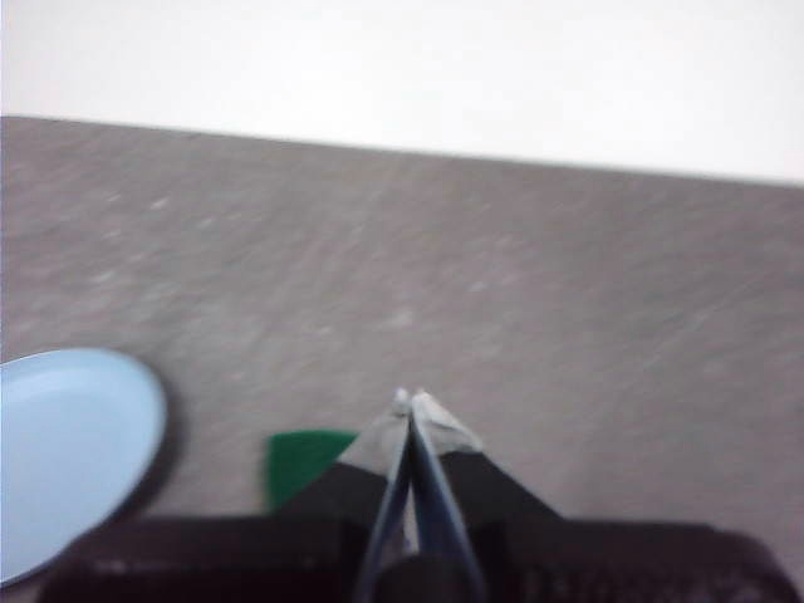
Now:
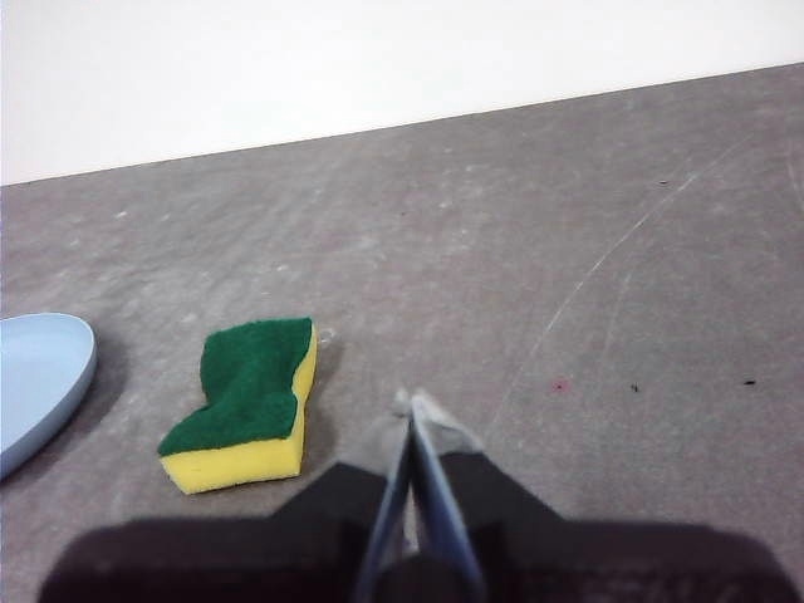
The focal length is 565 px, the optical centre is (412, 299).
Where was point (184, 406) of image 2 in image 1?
[242, 487]
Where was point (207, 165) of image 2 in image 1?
[243, 153]
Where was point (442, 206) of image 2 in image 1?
[476, 288]
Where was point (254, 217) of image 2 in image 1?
[295, 251]
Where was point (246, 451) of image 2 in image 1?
hidden
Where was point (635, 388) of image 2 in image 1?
hidden
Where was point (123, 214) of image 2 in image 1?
[161, 204]
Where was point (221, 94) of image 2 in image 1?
[267, 84]
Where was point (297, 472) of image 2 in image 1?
hidden
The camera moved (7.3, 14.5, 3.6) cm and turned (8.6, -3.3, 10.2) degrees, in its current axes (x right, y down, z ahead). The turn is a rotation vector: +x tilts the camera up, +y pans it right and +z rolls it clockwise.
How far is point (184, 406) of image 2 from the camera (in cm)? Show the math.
Match in image 1: (242, 487)
Lens distortion: small
Corrected for the turn = (242, 487) rotated by (-8.6, 3.3, -10.2) degrees = (312, 610)
Shift in y = 610 − 406 = 204 px
Pixels from centre = 610 − 299 = 311 px
Depth = (focal length × move down − pixels from centre × move ahead) / shift = (565 × 14.5 − 311 × 3.6) / 204 = (8192.5 − 1119.6) / 204 = 7072.9 / 204 = 34.7 cm
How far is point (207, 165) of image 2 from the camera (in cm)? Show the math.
Match in image 1: (243, 153)
Lens distortion: small
Corrected for the turn = (243, 153) rotated by (-8.6, 3.3, -10.2) degrees = (266, 270)
Shift in y = 270 − 165 = 105 px
Pixels from centre = 270 − 299 = -29 px
Depth = (focal length × move down − pixels from centre × move ahead) / shift = (565 × 14.5 − (-29) × 3.6) / 105 = (8192.5 − (-104.4)) / 105 = 8296.9 / 105 = 79.0 cm
